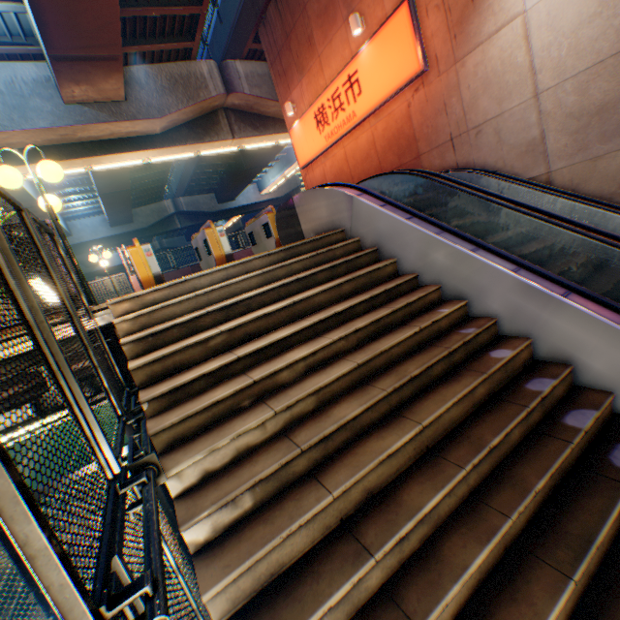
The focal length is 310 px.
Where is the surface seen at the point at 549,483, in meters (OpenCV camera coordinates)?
(2.03, 1.48, 2.63)

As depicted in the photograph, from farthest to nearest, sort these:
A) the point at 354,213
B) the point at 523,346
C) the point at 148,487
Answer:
the point at 354,213 → the point at 523,346 → the point at 148,487

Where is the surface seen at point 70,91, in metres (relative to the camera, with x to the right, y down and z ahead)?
(-8.60, -7.83, 11.12)

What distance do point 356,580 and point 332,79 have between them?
12.7 m

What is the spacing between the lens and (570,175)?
626cm

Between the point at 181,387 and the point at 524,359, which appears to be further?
the point at 524,359

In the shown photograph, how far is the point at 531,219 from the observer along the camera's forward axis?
4.94 m

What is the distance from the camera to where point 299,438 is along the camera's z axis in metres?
2.75

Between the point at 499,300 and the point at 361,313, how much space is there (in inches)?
66.4

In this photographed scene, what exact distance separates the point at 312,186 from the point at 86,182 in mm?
19109

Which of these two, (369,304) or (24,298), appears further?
(369,304)

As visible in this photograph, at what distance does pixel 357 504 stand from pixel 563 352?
2810 millimetres

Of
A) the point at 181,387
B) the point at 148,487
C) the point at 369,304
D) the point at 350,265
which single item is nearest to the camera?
the point at 148,487

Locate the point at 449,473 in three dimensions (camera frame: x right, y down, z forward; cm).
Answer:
(114, 134, 254)

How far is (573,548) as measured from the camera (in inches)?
86.7

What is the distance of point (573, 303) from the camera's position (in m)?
3.22

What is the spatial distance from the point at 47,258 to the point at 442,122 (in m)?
8.87

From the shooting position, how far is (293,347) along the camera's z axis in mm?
3760

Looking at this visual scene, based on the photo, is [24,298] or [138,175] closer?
[24,298]

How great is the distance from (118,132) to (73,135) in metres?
1.64

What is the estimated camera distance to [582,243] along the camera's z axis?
4.51 meters

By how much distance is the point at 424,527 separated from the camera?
2346mm

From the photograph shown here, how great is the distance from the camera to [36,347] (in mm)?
1966
